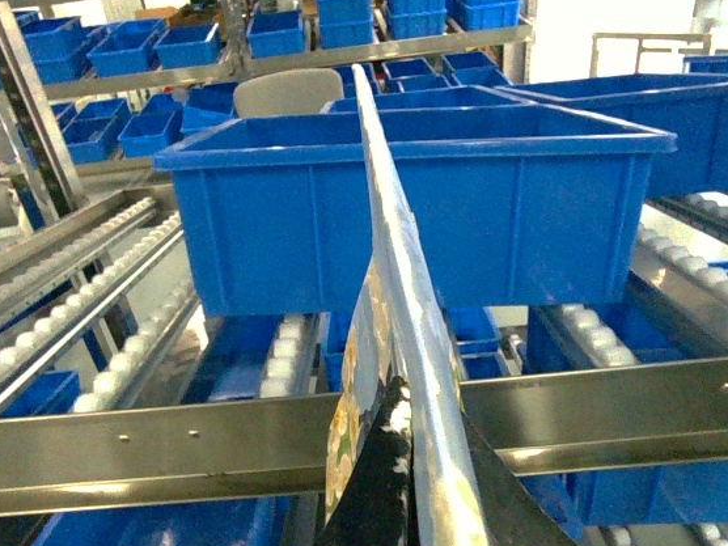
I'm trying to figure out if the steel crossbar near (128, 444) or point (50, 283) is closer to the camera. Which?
steel crossbar near (128, 444)
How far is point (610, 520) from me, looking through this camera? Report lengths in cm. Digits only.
85.8
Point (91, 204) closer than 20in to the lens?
no
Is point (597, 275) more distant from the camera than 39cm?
yes
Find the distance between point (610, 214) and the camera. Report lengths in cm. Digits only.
52.6
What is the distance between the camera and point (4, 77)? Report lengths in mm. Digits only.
1018
